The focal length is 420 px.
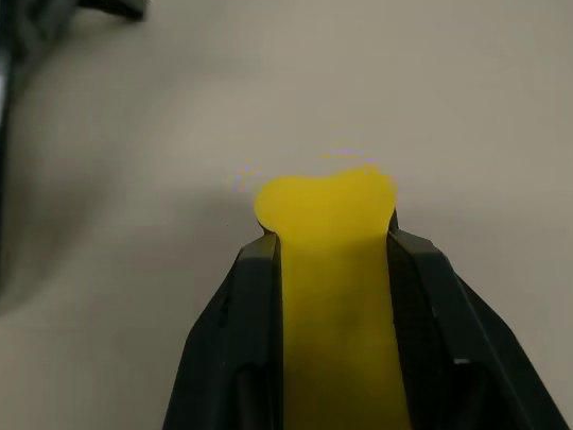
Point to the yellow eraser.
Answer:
(330, 274)

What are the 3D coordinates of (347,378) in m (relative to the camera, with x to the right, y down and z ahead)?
(0.012, 0.031, 0.080)

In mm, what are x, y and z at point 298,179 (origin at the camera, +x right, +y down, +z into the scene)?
(3, -9, 105)

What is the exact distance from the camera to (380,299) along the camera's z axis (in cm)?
8.8

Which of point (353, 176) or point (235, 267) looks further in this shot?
point (353, 176)

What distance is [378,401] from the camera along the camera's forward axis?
77 millimetres

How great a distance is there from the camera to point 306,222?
9.8cm

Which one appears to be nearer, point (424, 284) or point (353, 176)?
point (424, 284)

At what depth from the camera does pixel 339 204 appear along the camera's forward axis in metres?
0.100

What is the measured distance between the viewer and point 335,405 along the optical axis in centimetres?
7.8

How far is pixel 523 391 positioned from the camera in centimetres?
5.8

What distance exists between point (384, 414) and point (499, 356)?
0.99 inches

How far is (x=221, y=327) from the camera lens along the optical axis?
6.6 cm

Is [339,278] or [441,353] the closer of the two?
[441,353]

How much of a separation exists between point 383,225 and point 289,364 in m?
0.038

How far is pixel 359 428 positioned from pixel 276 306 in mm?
27

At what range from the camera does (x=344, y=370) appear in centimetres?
8.1
